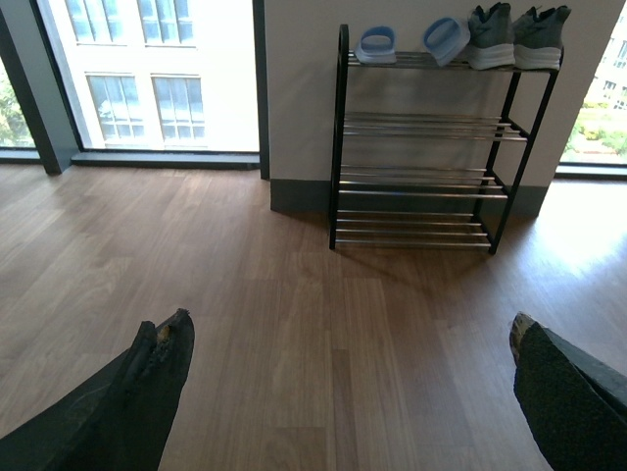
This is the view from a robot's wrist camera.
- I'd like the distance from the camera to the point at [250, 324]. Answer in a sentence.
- The point at [250, 324] is at a depth of 31 inches.
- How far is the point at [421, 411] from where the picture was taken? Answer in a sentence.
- The point at [421, 411] appears at a camera distance of 26 inches.
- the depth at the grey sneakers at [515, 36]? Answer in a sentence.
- The grey sneakers at [515, 36] appears at a camera distance of 32 inches.
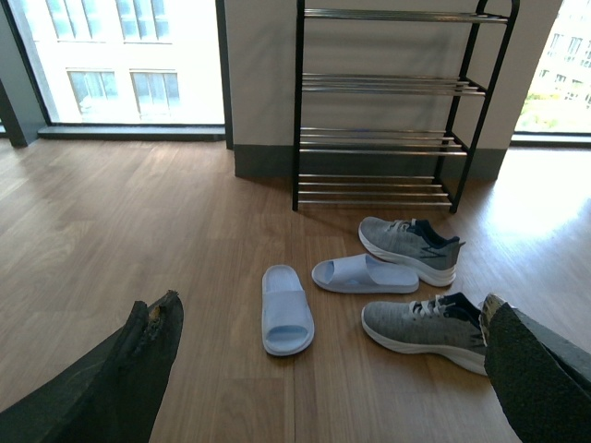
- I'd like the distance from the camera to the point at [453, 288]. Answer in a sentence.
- The point at [453, 288] is at a depth of 33 inches.
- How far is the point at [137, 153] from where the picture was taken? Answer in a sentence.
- The point at [137, 153] appears at a camera distance of 59 inches.
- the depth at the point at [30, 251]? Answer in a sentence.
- The point at [30, 251] appears at a camera distance of 37 inches.
